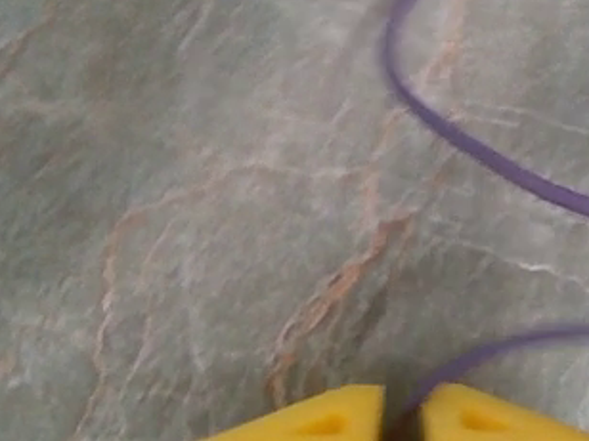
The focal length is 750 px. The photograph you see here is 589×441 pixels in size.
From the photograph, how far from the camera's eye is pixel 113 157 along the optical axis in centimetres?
10.2

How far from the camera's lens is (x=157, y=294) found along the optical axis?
101 millimetres

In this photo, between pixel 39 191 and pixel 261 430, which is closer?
pixel 261 430

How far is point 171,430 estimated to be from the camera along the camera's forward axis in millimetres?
101

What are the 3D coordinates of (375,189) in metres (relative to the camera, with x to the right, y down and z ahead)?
(0.011, -0.004, 0.098)

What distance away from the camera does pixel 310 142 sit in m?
0.099

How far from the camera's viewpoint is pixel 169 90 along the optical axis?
101 mm

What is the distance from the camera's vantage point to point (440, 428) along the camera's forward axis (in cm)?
7.9

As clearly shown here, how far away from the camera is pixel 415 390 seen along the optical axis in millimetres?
97

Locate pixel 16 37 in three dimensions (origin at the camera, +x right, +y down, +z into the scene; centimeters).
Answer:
(-3.7, -2.5, 10.4)

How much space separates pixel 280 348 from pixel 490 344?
27 mm

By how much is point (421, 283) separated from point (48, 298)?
4.8cm

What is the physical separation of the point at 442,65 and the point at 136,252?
47 mm

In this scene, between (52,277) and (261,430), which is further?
(52,277)

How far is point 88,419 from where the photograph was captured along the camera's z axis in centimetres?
10.2

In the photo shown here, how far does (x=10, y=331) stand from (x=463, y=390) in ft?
0.190

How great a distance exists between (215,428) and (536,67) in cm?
6.2

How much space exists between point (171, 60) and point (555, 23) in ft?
0.169

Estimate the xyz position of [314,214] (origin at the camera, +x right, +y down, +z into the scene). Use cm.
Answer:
(0.3, -0.1, 9.9)

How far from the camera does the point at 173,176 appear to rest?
101mm
